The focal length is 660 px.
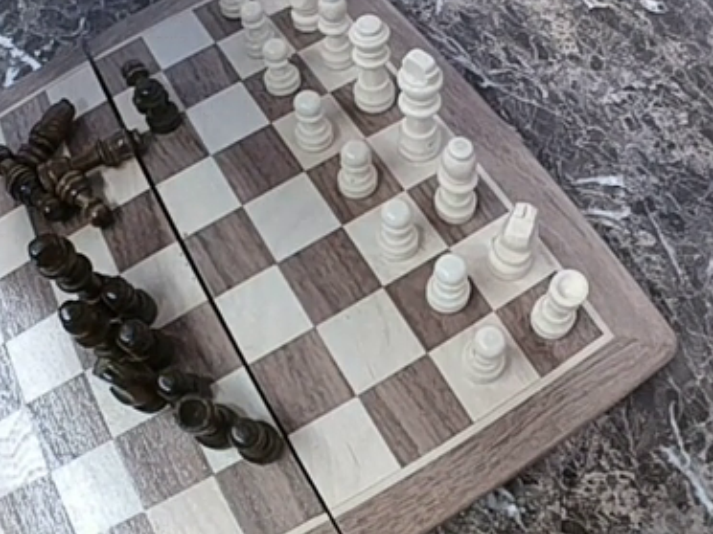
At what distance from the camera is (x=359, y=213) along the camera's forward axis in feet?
0.857

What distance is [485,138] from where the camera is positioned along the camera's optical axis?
272 millimetres

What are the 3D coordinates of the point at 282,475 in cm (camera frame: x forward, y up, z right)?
(22.1, -7.3, -2.5)

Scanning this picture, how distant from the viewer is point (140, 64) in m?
0.287

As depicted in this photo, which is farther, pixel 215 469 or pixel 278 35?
pixel 278 35

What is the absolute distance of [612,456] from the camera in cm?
24.0

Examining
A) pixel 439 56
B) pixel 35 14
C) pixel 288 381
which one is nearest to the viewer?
pixel 288 381

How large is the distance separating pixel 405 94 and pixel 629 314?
4.66 inches

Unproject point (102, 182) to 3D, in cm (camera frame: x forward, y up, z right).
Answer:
(27.6, 3.7, -11.3)

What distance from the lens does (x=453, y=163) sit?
22.4 cm

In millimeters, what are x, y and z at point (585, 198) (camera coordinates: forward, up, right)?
(285, 30, 104)

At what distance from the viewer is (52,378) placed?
24.1 centimetres

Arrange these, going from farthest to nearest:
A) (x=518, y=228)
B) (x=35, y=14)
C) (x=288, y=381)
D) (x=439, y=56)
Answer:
1. (x=35, y=14)
2. (x=439, y=56)
3. (x=288, y=381)
4. (x=518, y=228)

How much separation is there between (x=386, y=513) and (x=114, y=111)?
21.8 cm

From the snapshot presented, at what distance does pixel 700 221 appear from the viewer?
0.906ft

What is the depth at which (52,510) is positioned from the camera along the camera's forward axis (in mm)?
220

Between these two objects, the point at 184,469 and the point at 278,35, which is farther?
the point at 278,35

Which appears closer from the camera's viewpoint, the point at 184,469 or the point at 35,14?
the point at 184,469

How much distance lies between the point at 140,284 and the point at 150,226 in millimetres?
26

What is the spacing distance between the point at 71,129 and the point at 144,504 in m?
0.180

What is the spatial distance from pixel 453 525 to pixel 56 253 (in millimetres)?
174

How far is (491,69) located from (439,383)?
0.557 feet

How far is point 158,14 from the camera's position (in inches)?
12.53
